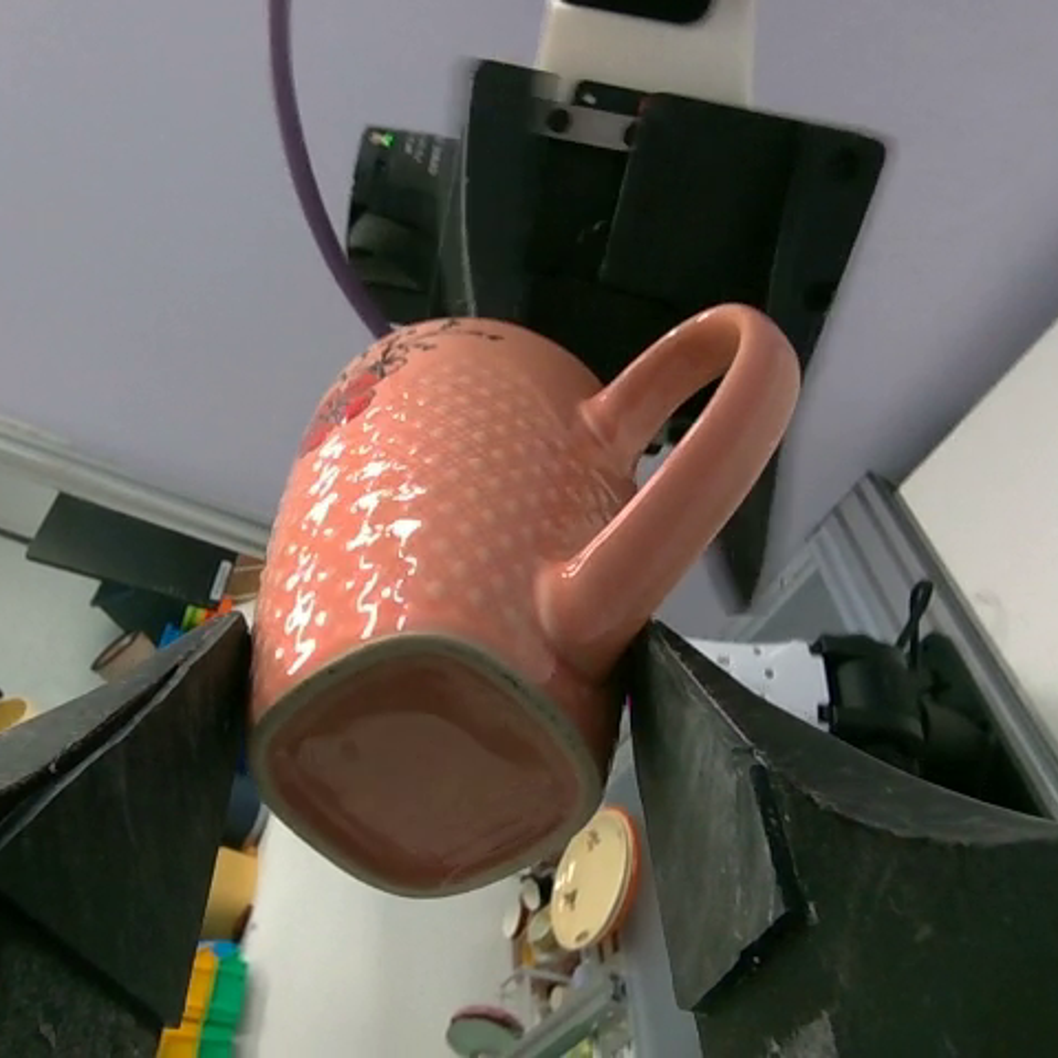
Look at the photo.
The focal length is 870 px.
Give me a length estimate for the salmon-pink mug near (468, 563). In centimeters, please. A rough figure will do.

10 cm

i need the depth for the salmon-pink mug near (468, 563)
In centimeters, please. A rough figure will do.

13 cm

